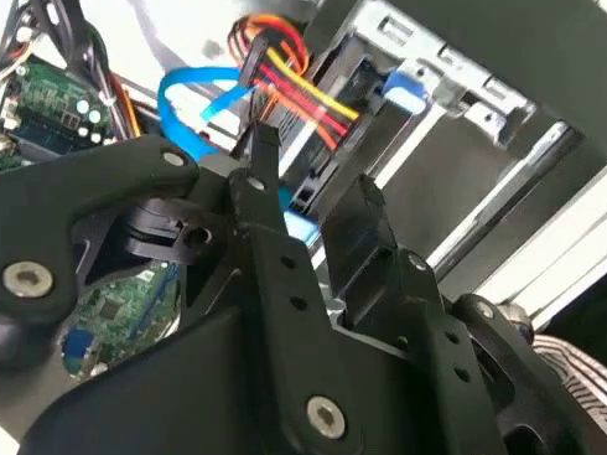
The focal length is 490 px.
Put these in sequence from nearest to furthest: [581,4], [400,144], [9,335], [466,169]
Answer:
[9,335] → [581,4] → [400,144] → [466,169]

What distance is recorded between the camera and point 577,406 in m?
0.099

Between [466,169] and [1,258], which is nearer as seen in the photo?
[1,258]

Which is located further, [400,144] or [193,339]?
[400,144]

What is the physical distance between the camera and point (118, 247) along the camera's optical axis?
97mm

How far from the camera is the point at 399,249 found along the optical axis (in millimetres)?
122

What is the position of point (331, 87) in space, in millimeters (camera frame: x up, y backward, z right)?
(57, -197, 11)

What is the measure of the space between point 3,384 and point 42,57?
12.03 inches

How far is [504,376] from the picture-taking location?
0.346 ft

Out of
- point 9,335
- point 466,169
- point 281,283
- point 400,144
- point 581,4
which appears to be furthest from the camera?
point 466,169

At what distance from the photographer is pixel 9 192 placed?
0.246 ft

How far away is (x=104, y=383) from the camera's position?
62mm

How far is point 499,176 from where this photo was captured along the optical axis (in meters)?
0.212

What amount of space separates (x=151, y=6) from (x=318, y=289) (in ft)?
0.935

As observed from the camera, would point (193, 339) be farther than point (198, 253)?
No

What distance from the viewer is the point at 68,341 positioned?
1.423 feet

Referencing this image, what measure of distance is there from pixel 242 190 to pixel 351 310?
0.039 metres

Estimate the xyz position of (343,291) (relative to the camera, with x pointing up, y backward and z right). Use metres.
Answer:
(-0.016, -0.125, 0.010)

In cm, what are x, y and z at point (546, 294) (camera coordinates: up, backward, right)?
(-6.5, -49.7, 23.9)

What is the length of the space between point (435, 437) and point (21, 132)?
0.321 m

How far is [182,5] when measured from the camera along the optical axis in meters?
0.306

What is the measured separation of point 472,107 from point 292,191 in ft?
0.268

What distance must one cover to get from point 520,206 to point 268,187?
133 mm
